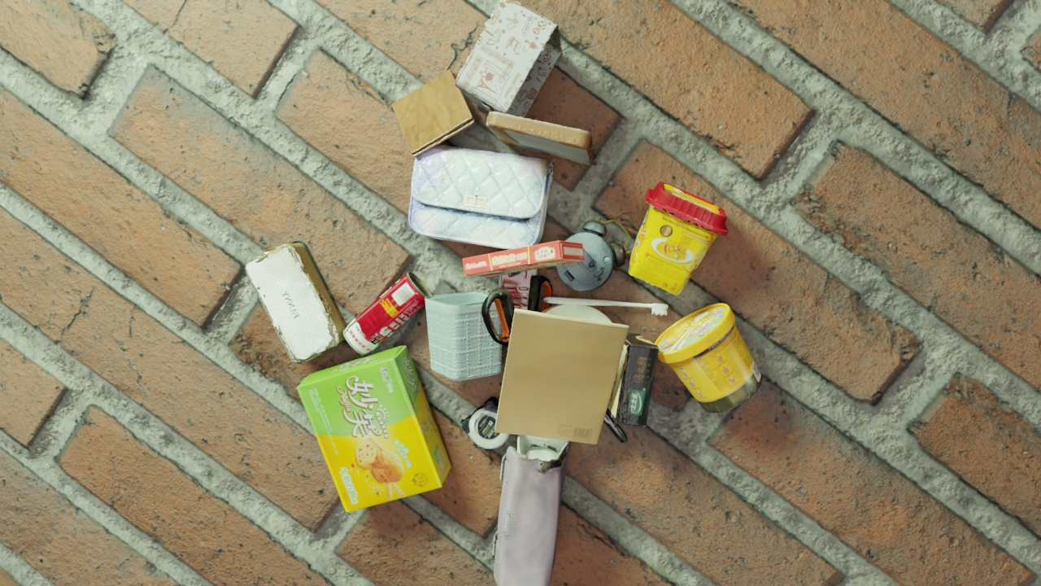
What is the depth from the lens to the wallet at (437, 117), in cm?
104.5
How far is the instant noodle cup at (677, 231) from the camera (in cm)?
102.3
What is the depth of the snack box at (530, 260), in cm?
101.8
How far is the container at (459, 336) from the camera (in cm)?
105.8
